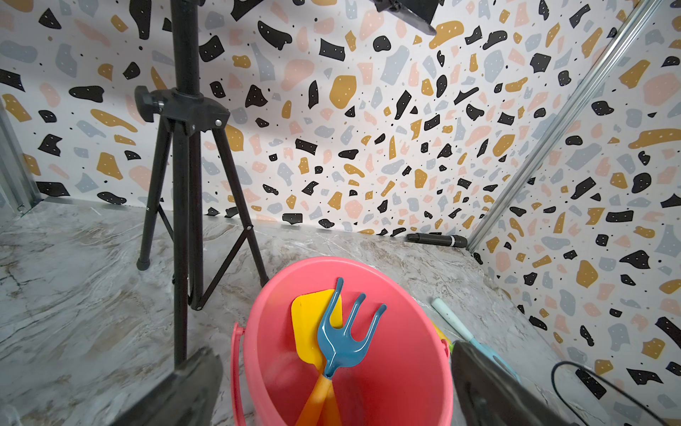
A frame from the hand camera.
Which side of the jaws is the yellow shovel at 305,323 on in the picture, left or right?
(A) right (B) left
B
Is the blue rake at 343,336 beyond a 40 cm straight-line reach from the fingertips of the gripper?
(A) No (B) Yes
A
